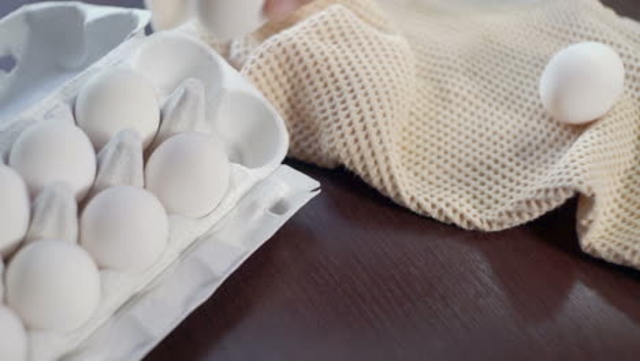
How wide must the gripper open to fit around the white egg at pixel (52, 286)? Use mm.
43 mm

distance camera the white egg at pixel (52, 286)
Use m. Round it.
0.51 m

